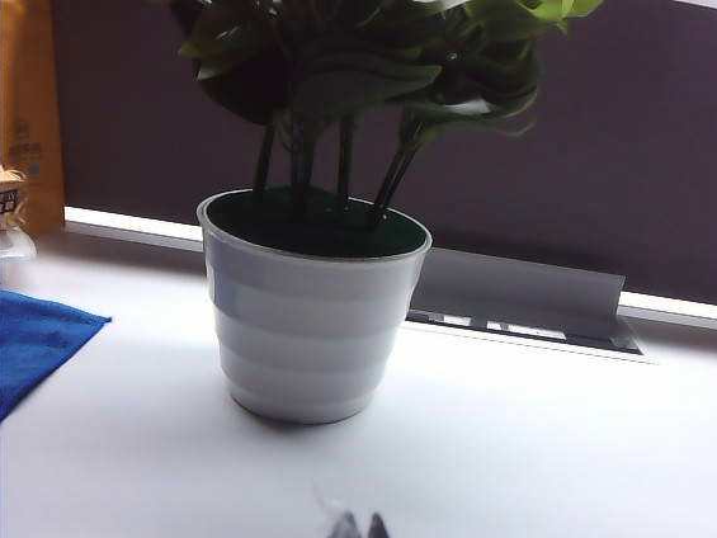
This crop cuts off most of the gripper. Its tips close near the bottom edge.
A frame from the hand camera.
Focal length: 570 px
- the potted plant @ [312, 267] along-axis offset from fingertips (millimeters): 244
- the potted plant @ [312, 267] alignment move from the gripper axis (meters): left by 0.054, then down by 0.065
